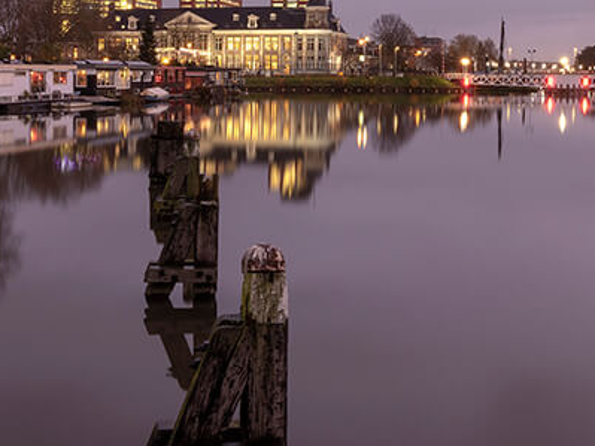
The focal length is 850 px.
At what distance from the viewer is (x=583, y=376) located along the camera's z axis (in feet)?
39.3

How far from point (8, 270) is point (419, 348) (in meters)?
7.94

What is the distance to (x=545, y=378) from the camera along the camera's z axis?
467 inches

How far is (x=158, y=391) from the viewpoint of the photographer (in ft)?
33.9

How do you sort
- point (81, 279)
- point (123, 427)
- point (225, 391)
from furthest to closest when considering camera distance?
point (81, 279), point (123, 427), point (225, 391)

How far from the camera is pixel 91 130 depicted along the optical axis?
50.4 metres

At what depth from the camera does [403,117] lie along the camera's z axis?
79307mm

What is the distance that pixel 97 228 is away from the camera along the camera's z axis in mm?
20381

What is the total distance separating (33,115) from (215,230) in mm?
52984

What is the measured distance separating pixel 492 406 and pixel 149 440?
4747 millimetres

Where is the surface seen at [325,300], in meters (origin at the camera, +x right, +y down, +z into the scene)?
(0.46, 1.36, 15.38)

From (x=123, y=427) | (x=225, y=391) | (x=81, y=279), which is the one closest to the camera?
(x=225, y=391)

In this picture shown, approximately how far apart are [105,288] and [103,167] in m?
18.1

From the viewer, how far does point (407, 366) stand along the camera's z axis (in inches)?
473

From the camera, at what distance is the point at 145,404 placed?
988cm

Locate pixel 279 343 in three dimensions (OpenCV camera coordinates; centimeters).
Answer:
(-17, 99, 714)

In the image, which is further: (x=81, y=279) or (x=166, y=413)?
(x=81, y=279)

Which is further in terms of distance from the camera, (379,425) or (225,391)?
(379,425)

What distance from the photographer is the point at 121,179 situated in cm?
2933

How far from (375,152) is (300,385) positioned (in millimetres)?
34004

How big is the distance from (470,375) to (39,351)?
5.82 metres

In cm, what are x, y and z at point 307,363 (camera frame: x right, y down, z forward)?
(10, 192, 1194)
